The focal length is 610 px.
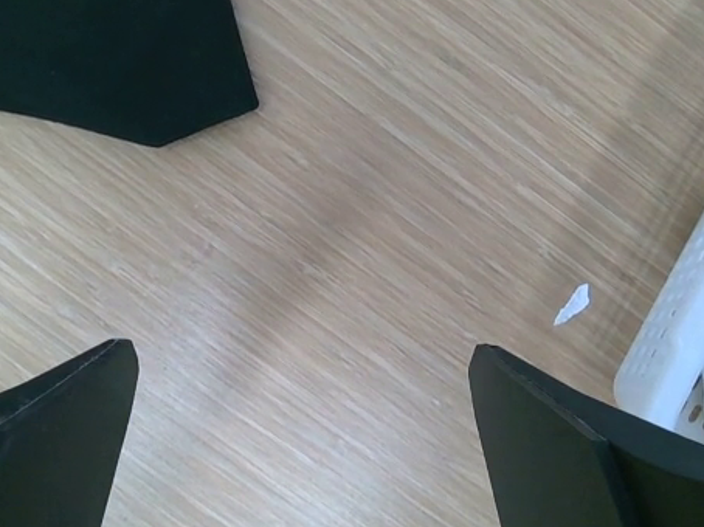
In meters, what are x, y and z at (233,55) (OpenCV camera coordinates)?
(-0.064, -0.113, 0.328)

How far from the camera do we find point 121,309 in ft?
1.06

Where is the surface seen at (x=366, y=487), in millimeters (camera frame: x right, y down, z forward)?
(8, 125, 337)

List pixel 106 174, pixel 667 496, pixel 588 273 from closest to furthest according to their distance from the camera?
pixel 667 496 < pixel 106 174 < pixel 588 273

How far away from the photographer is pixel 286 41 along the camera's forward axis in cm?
33.7

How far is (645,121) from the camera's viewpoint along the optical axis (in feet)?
1.17

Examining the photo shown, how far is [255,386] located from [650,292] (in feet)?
0.76

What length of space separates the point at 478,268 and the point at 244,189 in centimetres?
13.7

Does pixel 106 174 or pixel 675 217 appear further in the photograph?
pixel 675 217

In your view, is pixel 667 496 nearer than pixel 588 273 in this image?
Yes

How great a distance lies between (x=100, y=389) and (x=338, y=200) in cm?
22.9

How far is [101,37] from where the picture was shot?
0.32 m

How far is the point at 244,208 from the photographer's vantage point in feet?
1.09

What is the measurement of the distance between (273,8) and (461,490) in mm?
289

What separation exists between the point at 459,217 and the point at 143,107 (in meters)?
0.18

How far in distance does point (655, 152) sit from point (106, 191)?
12.15 inches

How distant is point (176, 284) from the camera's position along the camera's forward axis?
328 millimetres

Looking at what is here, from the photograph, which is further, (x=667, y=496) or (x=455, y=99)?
(x=455, y=99)

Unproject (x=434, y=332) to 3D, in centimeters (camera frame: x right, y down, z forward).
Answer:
(4.6, 3.9, 34.2)

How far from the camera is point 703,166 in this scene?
36.0 centimetres

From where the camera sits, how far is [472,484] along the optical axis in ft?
1.12

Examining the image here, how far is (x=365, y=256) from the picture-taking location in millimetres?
339

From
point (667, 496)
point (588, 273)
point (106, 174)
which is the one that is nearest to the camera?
point (667, 496)
